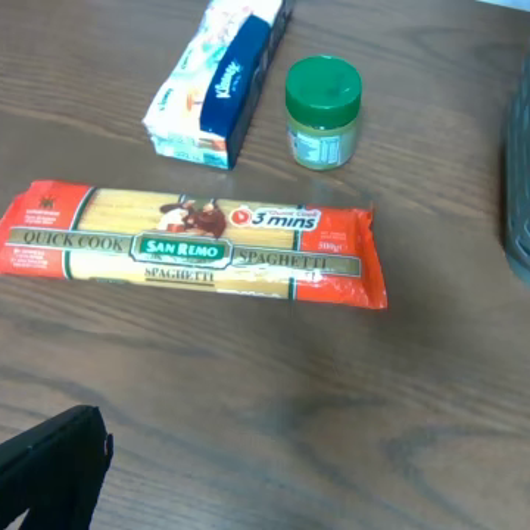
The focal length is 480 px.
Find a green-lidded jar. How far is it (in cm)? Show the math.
Pixel: (324, 81)
Opposite edges: (323, 56), (323, 170)
Size in pixels = 170 − 56 = 114 px
True size ≈ 9.9 cm
Depth = focal length × true size / size in pixels = 480 × 9.9 / 114 = 41.7 cm
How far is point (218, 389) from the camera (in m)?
0.361
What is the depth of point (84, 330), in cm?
37.5
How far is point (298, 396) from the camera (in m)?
0.362
